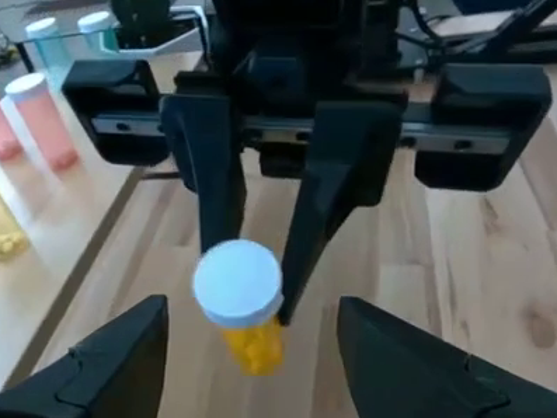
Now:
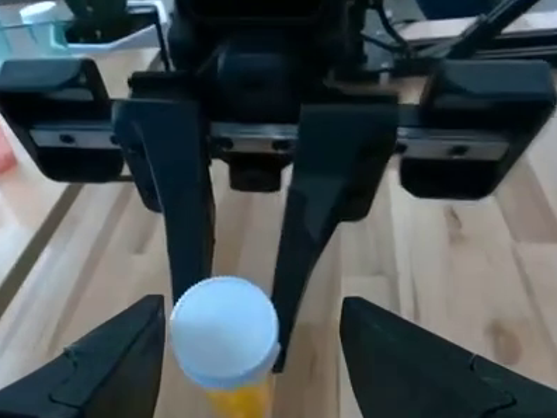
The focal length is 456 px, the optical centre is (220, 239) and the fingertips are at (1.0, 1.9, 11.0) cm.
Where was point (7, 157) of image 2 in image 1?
[70, 154]
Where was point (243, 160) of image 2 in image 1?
[272, 149]
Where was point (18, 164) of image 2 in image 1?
[80, 160]
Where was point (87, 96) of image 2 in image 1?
[141, 90]
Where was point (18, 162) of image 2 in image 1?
[79, 158]
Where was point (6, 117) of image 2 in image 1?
[74, 109]
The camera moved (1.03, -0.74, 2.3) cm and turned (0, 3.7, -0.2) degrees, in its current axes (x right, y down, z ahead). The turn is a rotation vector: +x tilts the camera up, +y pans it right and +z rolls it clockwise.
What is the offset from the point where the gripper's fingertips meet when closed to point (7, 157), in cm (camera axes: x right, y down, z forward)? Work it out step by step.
Same point in image 1: (70, 154)
Lens distortion: small
With the camera's turn undone = (70, 154) rotated by (0, -3.7, 0.2) degrees = (37, 151)
Disparity in x = 37 − 7 = 30 px
Pixels from centre = 37 − 220 = -183 px
Depth = (focal length × move right − pixels from centre × move ahead) ÷ disparity = (456 × 1.03 − (-183) × 2.3) ÷ 30 = (469.68 − (-420.9)) ÷ 30 = 890.58 ÷ 30 = 29.7 cm
Right of the camera = (x − centre x) × depth ÷ focal length = (7 − 220) × 29.7 ÷ 456 = -13.9 cm
Down from the camera = (y − centre y) × depth ÷ focal length = (157 − 239) × 29.7 ÷ 456 = -5.3 cm
From the fingertips = (right, down, depth) − fingertips = (-13.9, -5.3, 29.7) − (1.0, 1.9, 11.0) = (-14.9, -7.2, 18.7) cm
Would closing now pinch that exact spot? no
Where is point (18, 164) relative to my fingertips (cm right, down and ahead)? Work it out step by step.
Same point in image 1: (80, 160)
Lens distortion: small
With the camera's turn undone = (80, 160) rotated by (0, -3.7, 0.2) degrees = (47, 158)
Disparity in x = 47 − 18 = 29 px
Pixels from centre = 47 − 220 = -173 px
Depth = (focal length × move right − pixels from centre × move ahead) ÷ disparity = (456 × 1.03 − (-173) × 2.3) ÷ 29 = (469.68 − (-397.9)) ÷ 29 = 867.58 ÷ 29 = 29.9 cm
Right of the camera = (x − centre x) × depth ÷ focal length = (18 − 220) × 29.9 ÷ 456 = -13.2 cm
Down from the camera = (y − centre y) × depth ÷ focal length = (164 − 239) × 29.9 ÷ 456 = -4.9 cm
From the fingertips = (right, down, depth) − fingertips = (-13.2, -4.9, 29.9) − (1.0, 1.9, 11.0) = (-14.2, -6.8, 18.9) cm
Would closing now pinch that exact spot? no
